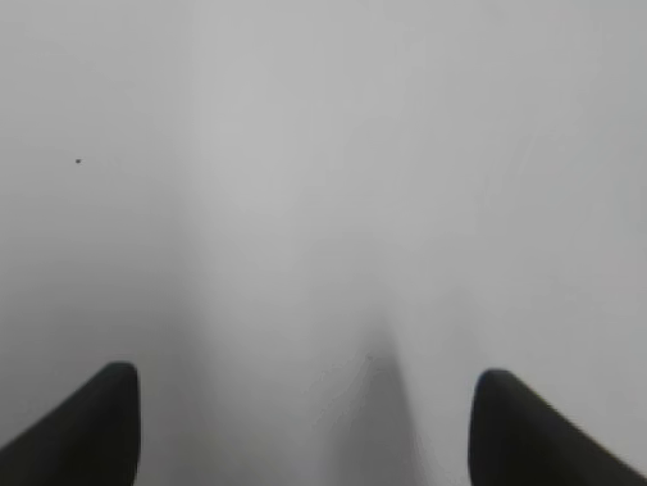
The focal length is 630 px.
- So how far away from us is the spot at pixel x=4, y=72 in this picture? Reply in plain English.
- The spot at pixel x=4, y=72 lies at roughly 19.0 cm from the camera.
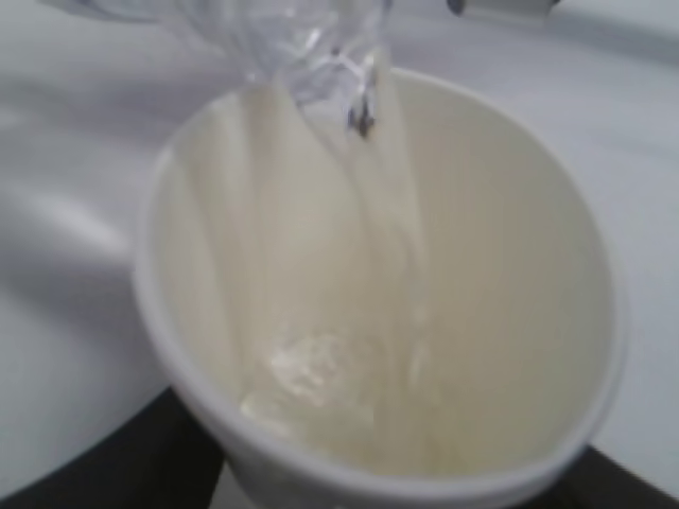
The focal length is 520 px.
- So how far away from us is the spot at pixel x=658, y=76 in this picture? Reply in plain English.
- The spot at pixel x=658, y=76 lies at roughly 30.1 cm from the camera.
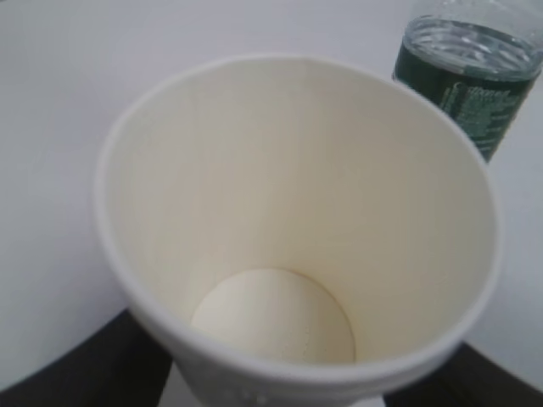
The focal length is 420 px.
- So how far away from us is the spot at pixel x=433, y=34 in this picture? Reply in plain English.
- The spot at pixel x=433, y=34 lies at roughly 19.1 cm from the camera.
